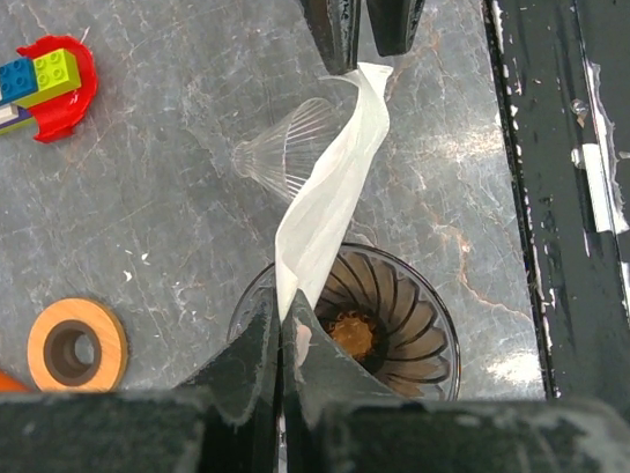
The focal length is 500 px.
[request] Depth of point (402, 420) from the viewer?
[A] 6.4 centimetres
[B] 3.3 centimetres
[C] 1.7 centimetres
[reply] B
[request] Depth of point (265, 347) from the viewer?
[A] 9.8 centimetres
[B] 55.0 centimetres
[C] 17.5 centimetres
[D] 31.0 centimetres
[reply] A
[request] Depth of point (101, 100) from the viewer?
[A] 84.6 centimetres
[B] 48.4 centimetres
[C] 147.9 centimetres
[reply] B
[request] Depth of point (384, 149) from the viewer?
[A] 22.3 centimetres
[B] 11.5 centimetres
[C] 43.2 centimetres
[D] 84.0 centimetres
[reply] C
